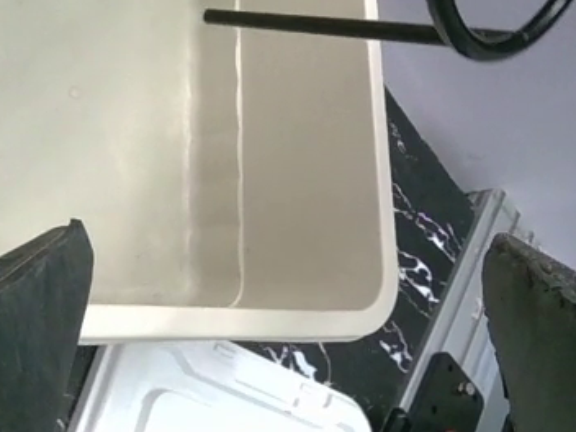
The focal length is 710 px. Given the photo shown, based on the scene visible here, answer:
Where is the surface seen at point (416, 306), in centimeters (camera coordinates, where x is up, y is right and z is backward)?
(-7.3, 10.5, -58.6)

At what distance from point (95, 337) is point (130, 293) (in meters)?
0.171

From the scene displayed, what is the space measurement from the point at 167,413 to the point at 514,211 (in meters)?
0.438

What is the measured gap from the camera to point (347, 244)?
1.187 feet

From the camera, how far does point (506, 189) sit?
689mm

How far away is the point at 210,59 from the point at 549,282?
38.1cm

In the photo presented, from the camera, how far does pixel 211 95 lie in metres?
0.457

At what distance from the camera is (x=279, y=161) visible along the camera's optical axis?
41.0 centimetres

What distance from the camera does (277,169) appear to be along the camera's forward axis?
410 mm

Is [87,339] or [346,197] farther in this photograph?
[346,197]

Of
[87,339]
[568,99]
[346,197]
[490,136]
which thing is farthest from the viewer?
[490,136]

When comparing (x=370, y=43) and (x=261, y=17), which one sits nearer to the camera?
(x=370, y=43)

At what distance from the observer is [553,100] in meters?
0.591

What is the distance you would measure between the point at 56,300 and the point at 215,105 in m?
0.336

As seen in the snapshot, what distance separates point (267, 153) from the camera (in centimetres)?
41.9

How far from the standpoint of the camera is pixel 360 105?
0.372 m

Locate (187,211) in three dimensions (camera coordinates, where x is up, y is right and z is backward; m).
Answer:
(0.003, -0.063, -0.447)

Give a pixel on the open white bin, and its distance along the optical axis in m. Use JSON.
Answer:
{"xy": [233, 321], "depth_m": 0.276}
